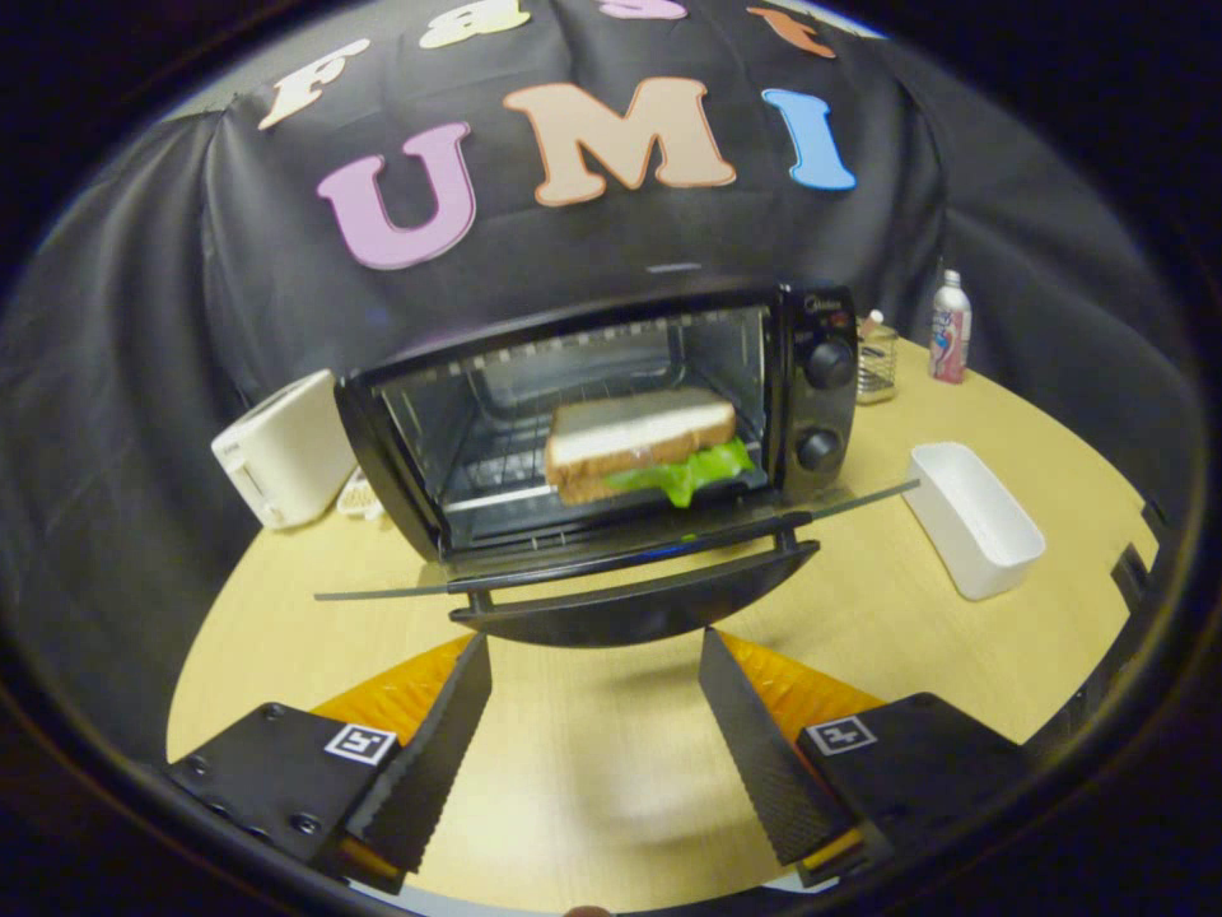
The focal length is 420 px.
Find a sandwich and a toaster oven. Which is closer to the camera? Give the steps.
Sandwich: pixel (643, 441), depth ≈ 24.0 cm
Toaster oven: pixel (451, 409), depth ≈ 34.0 cm
Depths: 24.0 < 34.0
Answer: sandwich
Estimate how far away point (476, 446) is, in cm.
37.8
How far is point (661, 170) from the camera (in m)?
0.51
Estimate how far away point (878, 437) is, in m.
0.38
